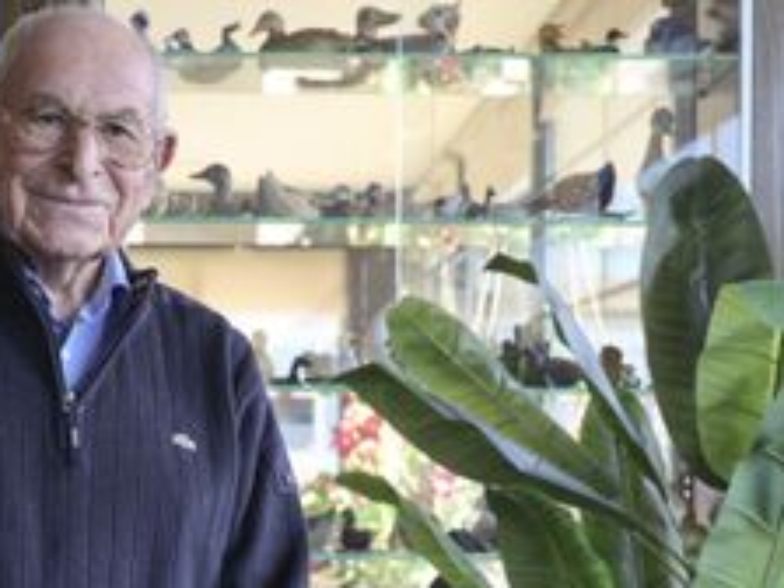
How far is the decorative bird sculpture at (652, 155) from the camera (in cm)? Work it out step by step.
Endpoints: (663, 104), (642, 196)
Real span ≈ 16.3 cm
Span in the image = sqrt((663 - 642)^2 + (196 - 104)^2) = 94 px
Focal length ≈ 1660 px
Depth = focal length * real span / span in the image = 1660 * 16.3 / 94 = 287.9 cm
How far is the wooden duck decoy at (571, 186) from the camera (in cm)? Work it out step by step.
Endpoints: (525, 206), (617, 175)
Real span ≈ 17.1 cm
Span in the image = sqrt((617 - 525)^2 + (206 - 175)^2) = 97 px
Depth = focal length * real span / span in the image = 1660 * 17.1 / 97 = 292.6 cm
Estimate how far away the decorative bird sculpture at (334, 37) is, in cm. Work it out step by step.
Endpoints: (252, 30), (395, 23)
Real span ≈ 25.8 cm
Span in the image = sqrt((395 - 252)^2 + (30 - 23)^2) = 143 px
Depth = focal length * real span / span in the image = 1660 * 25.8 / 143 = 299.5 cm
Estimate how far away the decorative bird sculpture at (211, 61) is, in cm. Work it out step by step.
Endpoints: (174, 60), (243, 60)
Real span ≈ 12.3 cm
Span in the image = 243 - 174 = 69 px
Depth = focal length * real span / span in the image = 1660 * 12.3 / 69 = 295.9 cm
